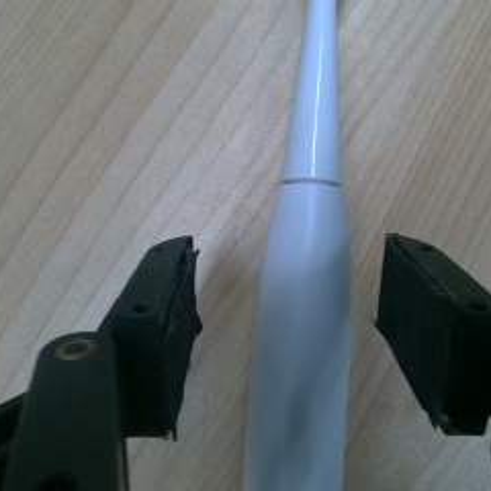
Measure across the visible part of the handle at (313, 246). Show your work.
Actual span ≈ 1.9 cm
Edges: (267, 244), (349, 248)
Span in the image = √((349 − 267)² + (248 − 244)²) = 82 px
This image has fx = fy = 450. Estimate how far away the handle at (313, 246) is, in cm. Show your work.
Depth = focal length × actual span / span in the image = 450 × 1.9 / 82 = 10.4 cm
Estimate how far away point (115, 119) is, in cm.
13.2
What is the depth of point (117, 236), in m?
0.131
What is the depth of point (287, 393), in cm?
9.8
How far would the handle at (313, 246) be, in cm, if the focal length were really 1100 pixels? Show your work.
Depth = focal length × actual span / span in the image = 1100 × 1.9 / 82 = 25.5 cm
